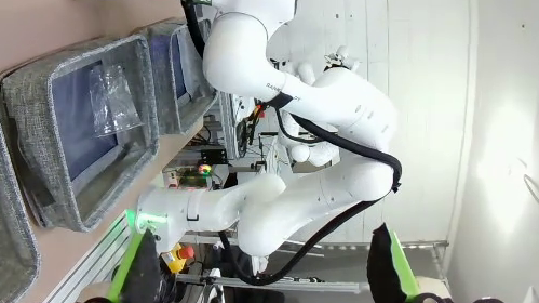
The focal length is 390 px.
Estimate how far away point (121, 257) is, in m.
0.961
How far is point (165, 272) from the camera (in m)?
1.162
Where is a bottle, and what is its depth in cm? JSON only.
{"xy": [174, 258], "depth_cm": 113.9}
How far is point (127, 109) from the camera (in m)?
0.694
